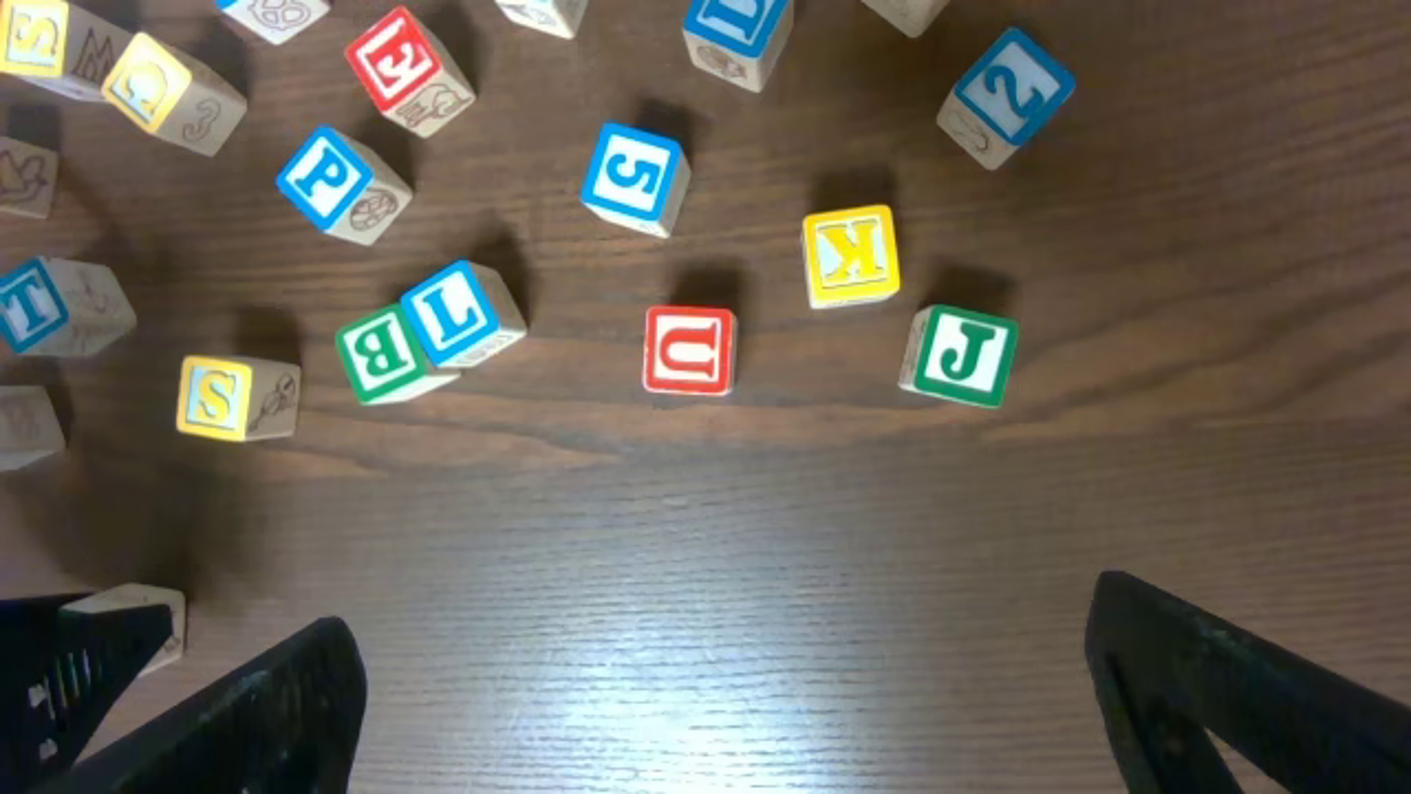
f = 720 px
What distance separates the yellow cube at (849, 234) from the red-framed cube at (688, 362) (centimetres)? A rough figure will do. Just about 7 cm.
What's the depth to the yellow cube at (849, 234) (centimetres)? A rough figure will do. Approximately 24 cm.
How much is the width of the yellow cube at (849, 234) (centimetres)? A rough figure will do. 3 cm or so.
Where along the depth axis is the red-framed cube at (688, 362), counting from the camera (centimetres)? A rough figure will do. Somewhere near 25 cm.
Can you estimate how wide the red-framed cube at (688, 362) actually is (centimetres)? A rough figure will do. Roughly 3 cm.
